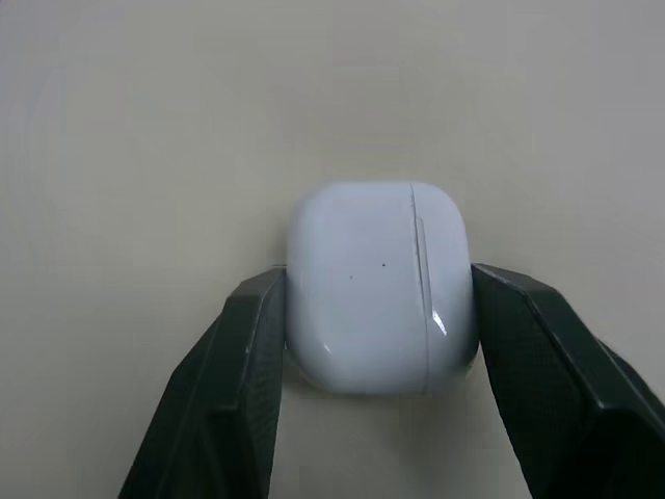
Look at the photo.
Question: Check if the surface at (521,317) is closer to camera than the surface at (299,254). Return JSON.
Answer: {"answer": true}

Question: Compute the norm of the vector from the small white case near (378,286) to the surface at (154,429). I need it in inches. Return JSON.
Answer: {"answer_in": 2.0}

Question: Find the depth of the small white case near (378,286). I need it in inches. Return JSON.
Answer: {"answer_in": 3.5}

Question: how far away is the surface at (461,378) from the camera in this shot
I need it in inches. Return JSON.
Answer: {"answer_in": 3.5}

